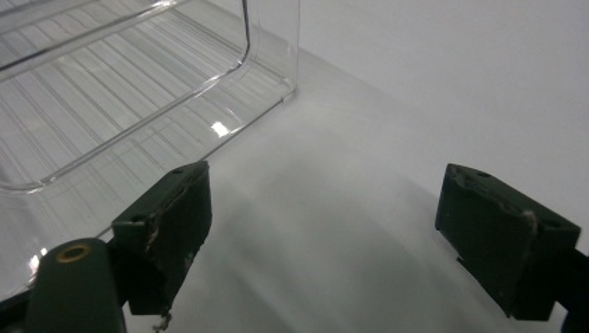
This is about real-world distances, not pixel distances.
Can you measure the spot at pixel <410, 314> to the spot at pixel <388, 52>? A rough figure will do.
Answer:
Best guess: 157 mm.
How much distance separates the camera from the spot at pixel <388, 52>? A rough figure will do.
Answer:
It's about 197 mm away.
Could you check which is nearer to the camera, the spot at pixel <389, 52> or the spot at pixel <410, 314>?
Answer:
I'd say the spot at pixel <410, 314>.
